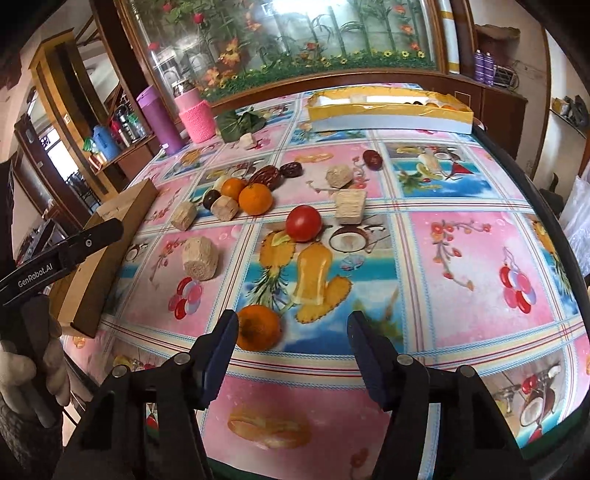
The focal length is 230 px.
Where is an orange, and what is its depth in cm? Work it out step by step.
Location: (259, 334)
Endpoints: (258, 351), (259, 304)
Size in pixels = √((259 − 258)² + (351 − 304)²) = 47 px
Physical size ≈ 3.0 cm
Distance from the camera = focal length × physical size / size in pixels = 230 × 3.0 / 47 = 14.7 cm
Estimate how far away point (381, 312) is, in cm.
14.0
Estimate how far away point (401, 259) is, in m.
0.16
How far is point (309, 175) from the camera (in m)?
0.27
